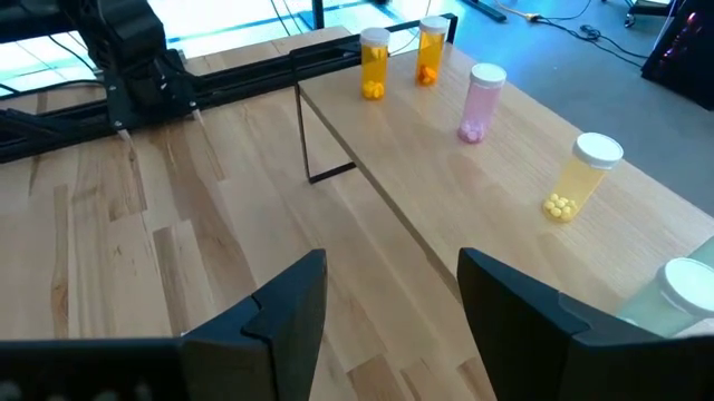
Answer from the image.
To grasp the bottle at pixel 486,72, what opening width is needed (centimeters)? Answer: Best guess: 2 centimeters.
